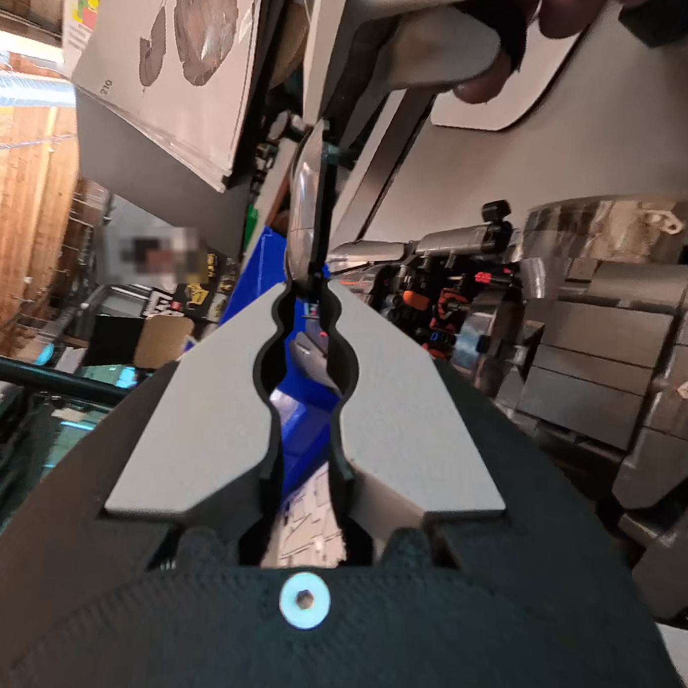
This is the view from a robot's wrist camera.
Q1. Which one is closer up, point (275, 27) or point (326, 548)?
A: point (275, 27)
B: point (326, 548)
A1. A

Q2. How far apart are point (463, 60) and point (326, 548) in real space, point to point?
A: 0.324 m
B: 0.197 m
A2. A

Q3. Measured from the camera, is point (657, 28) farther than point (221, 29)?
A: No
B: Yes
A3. A

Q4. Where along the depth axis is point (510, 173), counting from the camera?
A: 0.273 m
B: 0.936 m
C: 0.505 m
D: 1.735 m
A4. A

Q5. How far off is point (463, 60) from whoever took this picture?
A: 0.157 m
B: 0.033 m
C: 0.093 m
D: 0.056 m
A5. A

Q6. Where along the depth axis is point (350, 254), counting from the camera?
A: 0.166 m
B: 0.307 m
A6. B

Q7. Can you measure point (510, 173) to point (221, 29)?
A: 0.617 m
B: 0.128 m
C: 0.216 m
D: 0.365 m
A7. C

